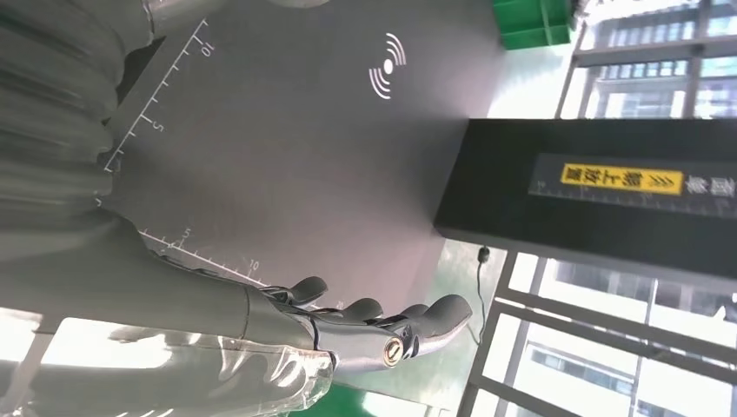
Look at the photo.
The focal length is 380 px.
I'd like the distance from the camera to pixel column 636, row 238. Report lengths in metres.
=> About 0.312 m.
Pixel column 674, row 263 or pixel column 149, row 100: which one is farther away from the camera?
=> Pixel column 674, row 263 is the farther one.
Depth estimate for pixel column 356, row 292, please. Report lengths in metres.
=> The camera is 0.327 m from pixel column 356, row 292.
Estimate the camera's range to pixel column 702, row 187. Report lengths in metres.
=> Roughly 0.302 m.
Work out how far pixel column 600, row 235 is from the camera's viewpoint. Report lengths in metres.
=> That's 0.327 m.
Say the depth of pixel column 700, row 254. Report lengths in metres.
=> The camera is 0.288 m from pixel column 700, row 254.
